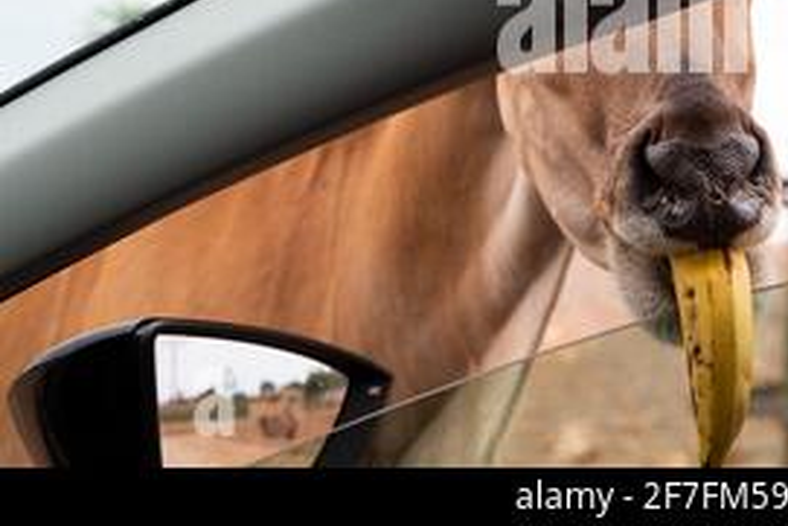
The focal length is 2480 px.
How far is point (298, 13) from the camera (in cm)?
137.3
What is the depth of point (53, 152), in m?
1.377
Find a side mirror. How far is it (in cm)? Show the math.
Position in the image: (196, 399)
Opposite edges: (10, 399), (385, 399)
Size in pixels = 385 - 10 = 375 px
Physical size ≈ 22.7 cm
Distance = focal length × physical size / size in pixels = 2480 × 22.7 / 375 = 150.1 cm
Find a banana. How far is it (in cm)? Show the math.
Position in the image: (716, 344)
Opposite edges: (710, 251), (719, 463)
Size in pixels = √((719 - 710)² + (463 - 251)²) = 212 px
Physical size ≈ 12.0 cm
Distance = focal length × physical size / size in pixels = 2480 × 12.0 / 212 = 140.4 cm
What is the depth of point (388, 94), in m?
1.379
